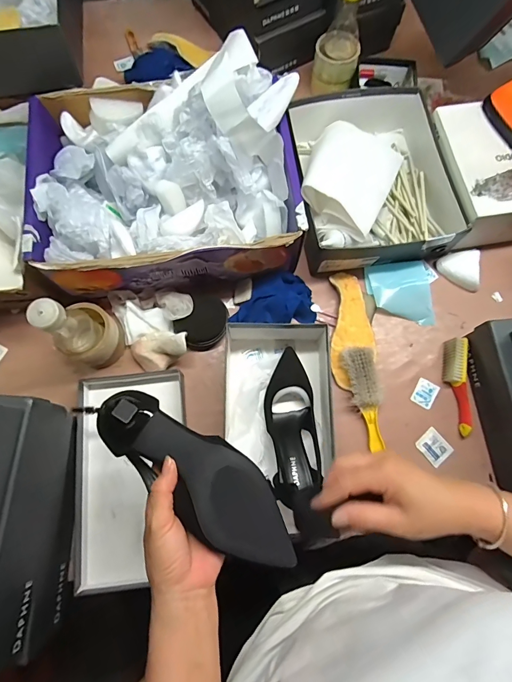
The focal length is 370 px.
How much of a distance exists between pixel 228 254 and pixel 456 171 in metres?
0.407

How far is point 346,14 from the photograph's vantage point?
0.663 metres

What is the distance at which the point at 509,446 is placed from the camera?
0.557 metres

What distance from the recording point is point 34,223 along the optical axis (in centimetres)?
53.8

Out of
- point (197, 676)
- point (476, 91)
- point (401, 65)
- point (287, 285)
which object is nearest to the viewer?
point (197, 676)

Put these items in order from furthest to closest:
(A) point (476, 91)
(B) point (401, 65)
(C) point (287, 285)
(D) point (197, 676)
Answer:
(A) point (476, 91)
(B) point (401, 65)
(C) point (287, 285)
(D) point (197, 676)

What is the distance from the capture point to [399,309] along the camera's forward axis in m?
0.649

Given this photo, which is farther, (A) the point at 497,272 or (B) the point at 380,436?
(A) the point at 497,272

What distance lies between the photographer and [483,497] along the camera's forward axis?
0.323 m

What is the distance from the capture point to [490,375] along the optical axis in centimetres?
57.6

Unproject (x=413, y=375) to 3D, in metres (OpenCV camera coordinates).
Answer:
(0.267, 0.059, 0.630)

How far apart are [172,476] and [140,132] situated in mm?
519

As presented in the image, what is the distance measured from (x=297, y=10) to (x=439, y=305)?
24.42 inches

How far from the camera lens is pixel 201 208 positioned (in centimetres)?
60.3

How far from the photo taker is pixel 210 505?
326 mm

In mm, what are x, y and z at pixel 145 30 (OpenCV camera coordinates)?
(-245, -689, 819)

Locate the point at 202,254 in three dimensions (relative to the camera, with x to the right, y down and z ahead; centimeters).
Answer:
(-7.8, -12.7, 54.4)

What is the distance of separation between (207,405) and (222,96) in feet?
1.500

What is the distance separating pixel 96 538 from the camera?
55.3cm

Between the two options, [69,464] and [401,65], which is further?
[401,65]

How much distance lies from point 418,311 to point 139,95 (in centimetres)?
60.5

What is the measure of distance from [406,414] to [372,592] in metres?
0.333

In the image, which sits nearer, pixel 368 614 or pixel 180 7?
pixel 368 614
